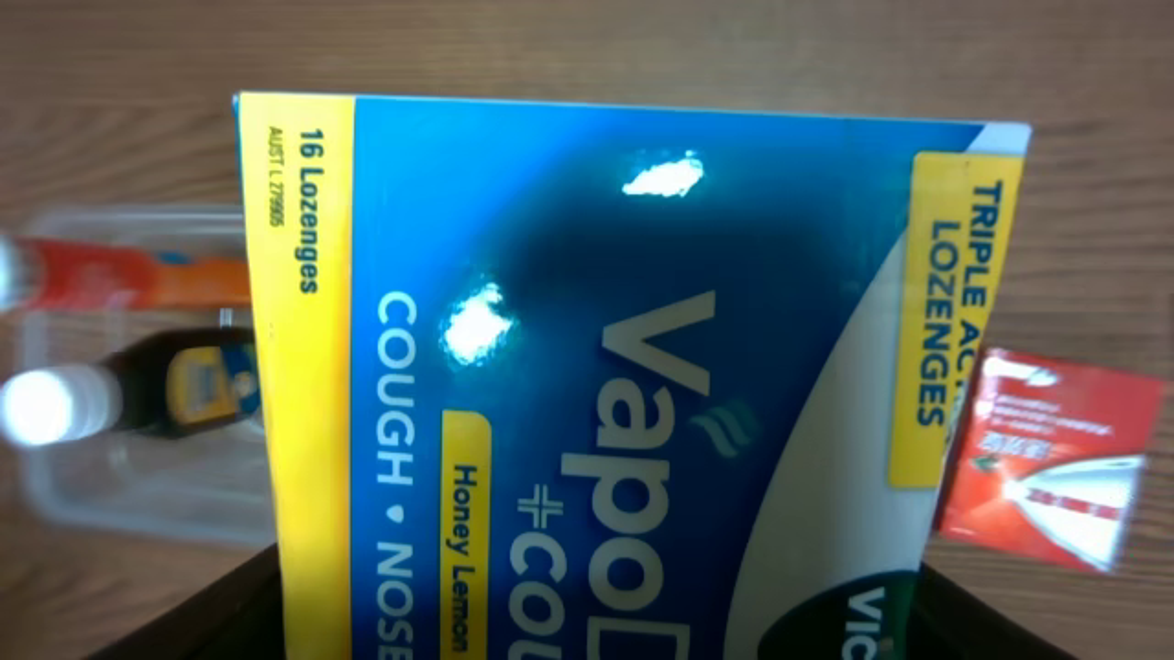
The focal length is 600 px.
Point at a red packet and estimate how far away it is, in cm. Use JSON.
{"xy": [1053, 437], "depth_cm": 25.3}
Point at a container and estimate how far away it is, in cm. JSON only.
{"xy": [123, 483], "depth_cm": 36.0}
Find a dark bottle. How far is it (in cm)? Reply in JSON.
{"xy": [173, 387], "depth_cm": 27.1}
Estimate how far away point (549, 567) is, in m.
0.065
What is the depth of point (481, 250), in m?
0.060
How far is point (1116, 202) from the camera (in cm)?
27.2
